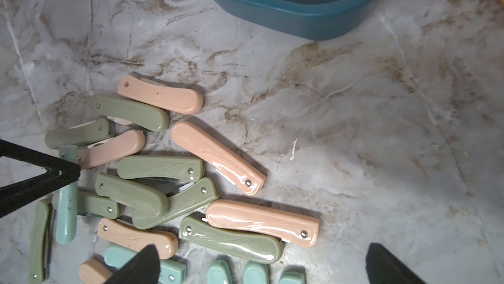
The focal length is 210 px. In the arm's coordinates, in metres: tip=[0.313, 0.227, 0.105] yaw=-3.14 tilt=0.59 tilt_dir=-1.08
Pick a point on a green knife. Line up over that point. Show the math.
Green knife: pixel (252, 247)
Where the gripper would land: (296, 204)
Error right in the image ≈ -0.035 m
Error up in the image ≈ -0.033 m
Image right, in the arm's axes = (cos(yaw), sin(yaw)) = (cos(-3.14), sin(-3.14)) = (-1.000, -0.002)
Image up, in the arm's axes = (-sin(yaw), cos(yaw)) = (0.002, -1.000)
Move = error right · image right + error up · image up = -0.035 · (-1.000, -0.002) + (-0.033) · (0.002, -1.000) = (0.035, 0.033) m
Target = tip + move = (0.313, 0.227) + (0.035, 0.033) = (0.348, 0.260) m
Distance to move = √(0.035² + 0.033²) = 0.048 m
Lined up already (within 0.02 m)? 0.048 ≥ 0.02, so no
